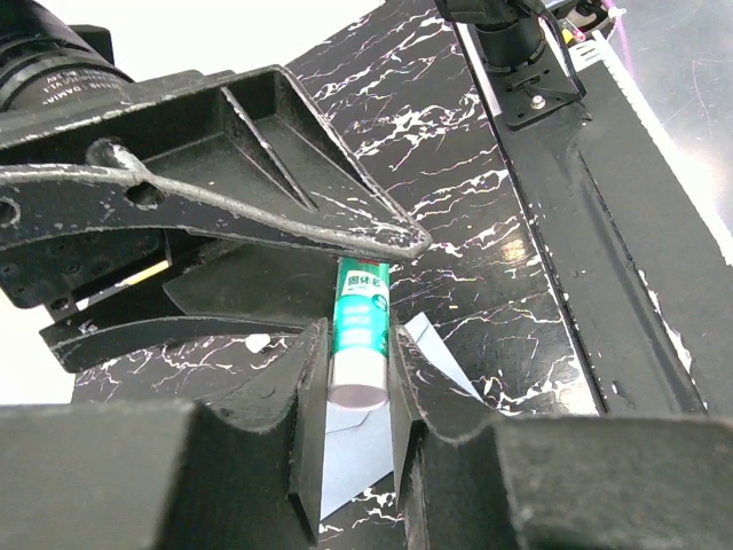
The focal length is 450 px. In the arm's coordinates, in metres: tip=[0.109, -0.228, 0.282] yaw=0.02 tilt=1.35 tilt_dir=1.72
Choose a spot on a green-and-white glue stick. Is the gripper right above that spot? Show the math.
Green-and-white glue stick: at (357, 386)
Going straight down, the gripper lands at: (362, 337)
Gap right in the picture ≈ 0.004 m
Gap up in the picture ≈ -0.018 m
Picture right, in the arm's axes = (cos(yaw), sin(yaw)) = (cos(0.02), sin(0.02)) = (1.000, 0.020)
Picture up, in the arm's axes = (-sin(yaw), cos(yaw)) = (-0.020, 1.000)
Move = gap right × picture right + gap up × picture up = 0.004 × (1.000, 0.020) + (-0.018) × (-0.020, 1.000) = (0.004, -0.018) m
Target = tip + move = (0.109, -0.228) + (0.004, -0.018) = (0.113, -0.246) m
Distance to move = √(0.004² + (-0.018)²) = 0.018 m
Lined up (within 0.02 m)? 0.018 < 0.02, so yes
